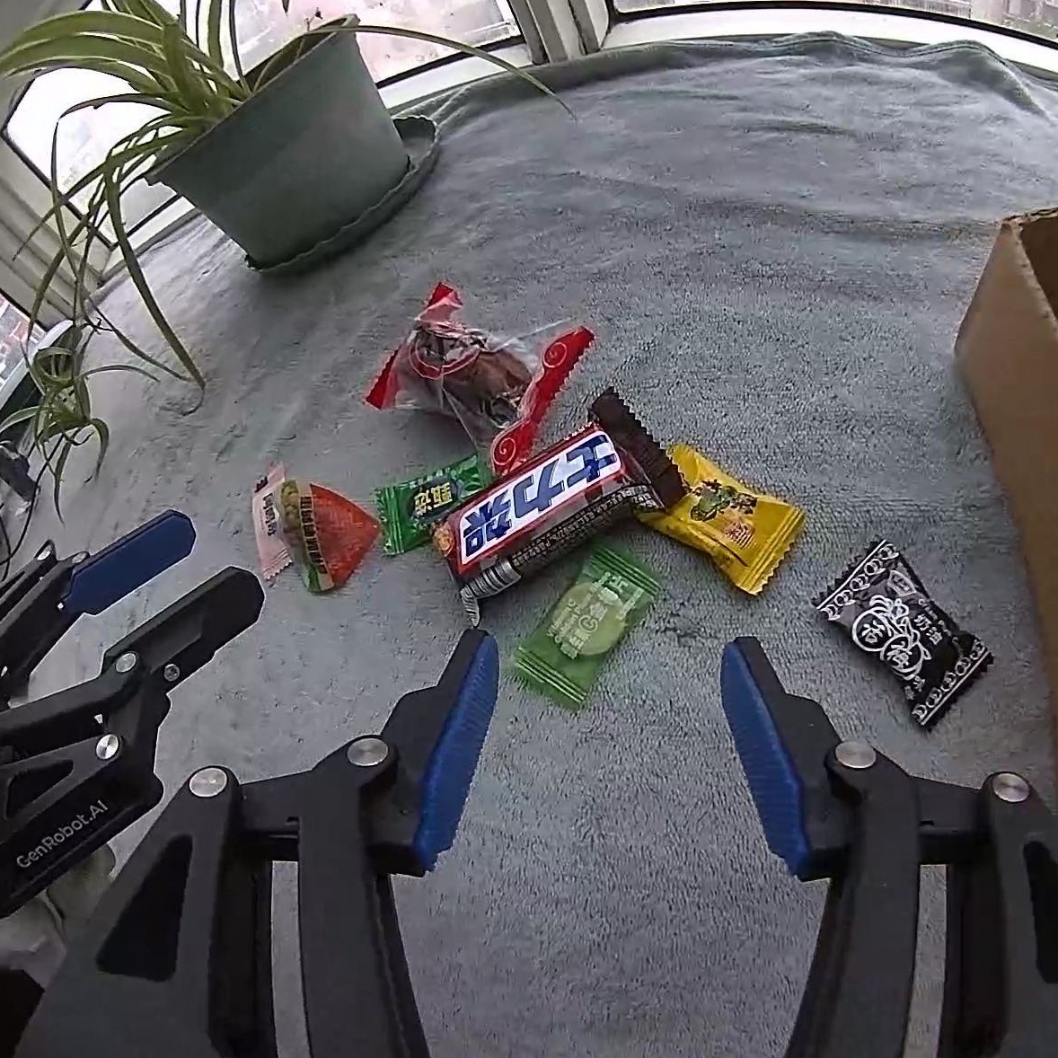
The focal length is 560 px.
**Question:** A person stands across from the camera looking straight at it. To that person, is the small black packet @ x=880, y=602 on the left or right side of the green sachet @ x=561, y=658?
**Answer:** Left.

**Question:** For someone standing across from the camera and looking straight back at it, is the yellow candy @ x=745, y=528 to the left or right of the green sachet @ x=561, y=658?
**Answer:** Left.

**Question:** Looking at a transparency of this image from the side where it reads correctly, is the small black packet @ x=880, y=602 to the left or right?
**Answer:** Right.

